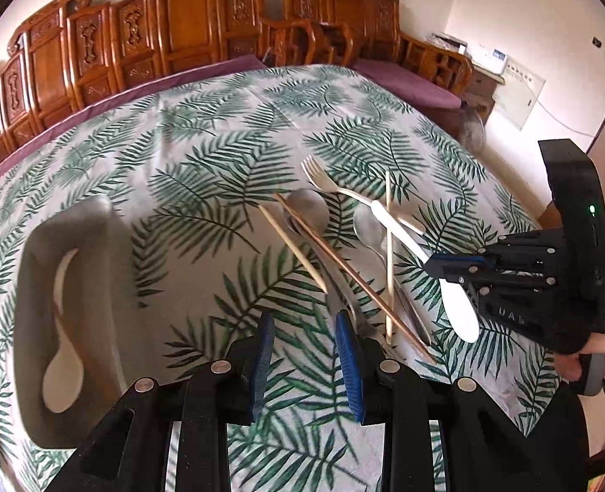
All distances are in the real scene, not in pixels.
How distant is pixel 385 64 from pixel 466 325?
139.7 centimetres

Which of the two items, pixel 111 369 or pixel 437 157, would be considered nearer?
pixel 111 369

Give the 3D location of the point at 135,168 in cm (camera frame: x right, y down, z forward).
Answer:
(-22.8, -10.7, 28.8)

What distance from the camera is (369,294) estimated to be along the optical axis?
20.8 centimetres

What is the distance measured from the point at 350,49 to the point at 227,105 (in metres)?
0.512

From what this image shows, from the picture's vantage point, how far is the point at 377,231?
0.252 m

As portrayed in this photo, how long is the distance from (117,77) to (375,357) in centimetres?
133.2

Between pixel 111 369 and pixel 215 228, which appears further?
pixel 215 228

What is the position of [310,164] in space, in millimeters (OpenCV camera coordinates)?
(8, -92, 284)

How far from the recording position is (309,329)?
7.47 inches

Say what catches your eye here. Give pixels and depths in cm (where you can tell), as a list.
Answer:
- white fork [318,173]: 28.1 cm
- leaf-print cloth [222,143]: 32.2 cm
- grey tray [33,262]
- brown chopstick [348,270]: 21.7 cm

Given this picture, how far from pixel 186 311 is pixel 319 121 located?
0.336 m

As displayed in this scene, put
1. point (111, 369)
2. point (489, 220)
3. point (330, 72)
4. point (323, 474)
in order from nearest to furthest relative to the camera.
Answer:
1. point (323, 474)
2. point (111, 369)
3. point (489, 220)
4. point (330, 72)

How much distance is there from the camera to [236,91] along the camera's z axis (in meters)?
0.439

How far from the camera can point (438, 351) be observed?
183 millimetres

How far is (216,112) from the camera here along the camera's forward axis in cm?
38.1

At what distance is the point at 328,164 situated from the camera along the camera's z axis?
0.309 meters

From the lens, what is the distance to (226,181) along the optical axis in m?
0.278
